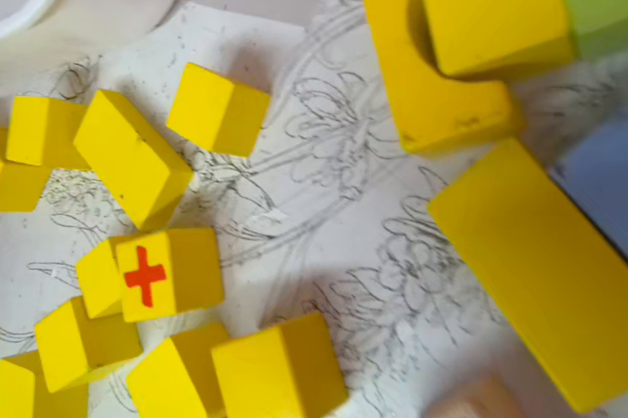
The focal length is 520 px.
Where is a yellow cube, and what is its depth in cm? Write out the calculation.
Pixel: (279, 374)
Opposite edges: (223, 398), (337, 362)
Size in pixels = sqrt((337 - 223)^2 + (398 - 362)^2) = 120 px
True size: about 3.9 cm
Distance = focal length * true size / size in pixels = 520 * 3.9 / 120 = 16.9 cm
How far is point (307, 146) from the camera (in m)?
0.193
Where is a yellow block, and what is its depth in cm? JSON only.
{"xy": [589, 319], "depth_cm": 12.8}
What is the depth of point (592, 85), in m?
0.143
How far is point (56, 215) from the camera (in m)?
0.280
